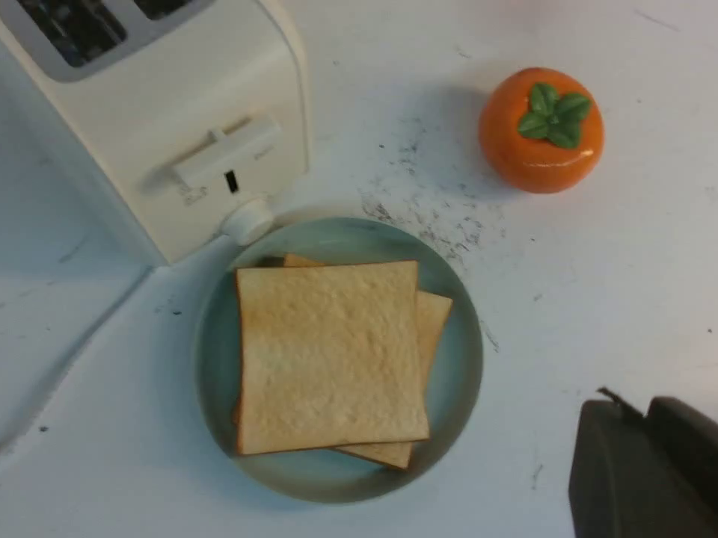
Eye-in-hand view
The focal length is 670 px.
**Question:** Which side border of the image, left or right, has more space between it and the toaster?
**Answer:** right

**Question:** Which of the persimmon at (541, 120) or the toaster does not have the other one to its left, from the camera's view?
**Answer:** the toaster

**Question:** If the camera faces along -z, as in OpenGL, which would have the larger z coordinate, the toaster or the persimmon?
**Answer:** the toaster

**Question:** Moving straight at a fixed speed, which of the persimmon or the toaster would take the camera fewer seconds to touch?
**Answer:** the toaster

**Question:** Centered and lined up on top of the persimmon, would the plate at (315, 475) extend past both ends of it?
**Answer:** yes

**Question:** Suppose the right arm holds the plate at (315, 475) and the left arm holds the persimmon, each across its width. Which arm has its fingers farther apart, left arm or right arm?
**Answer:** right arm

